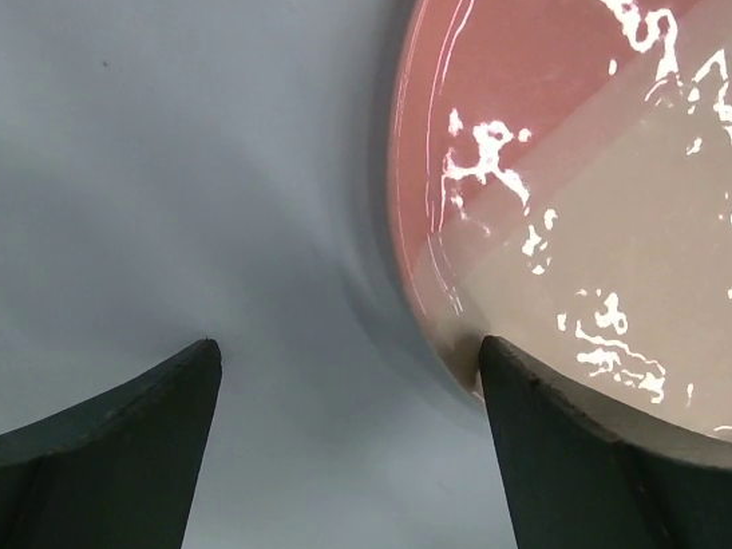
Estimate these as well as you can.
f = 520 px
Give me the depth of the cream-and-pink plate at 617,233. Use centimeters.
14.5 centimeters.
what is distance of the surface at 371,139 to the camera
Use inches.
5.2 inches.
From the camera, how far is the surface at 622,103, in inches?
5.2 inches.
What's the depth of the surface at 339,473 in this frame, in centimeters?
17.1 centimeters.
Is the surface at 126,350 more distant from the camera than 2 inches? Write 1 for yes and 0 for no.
1
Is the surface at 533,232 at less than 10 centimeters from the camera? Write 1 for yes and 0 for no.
0
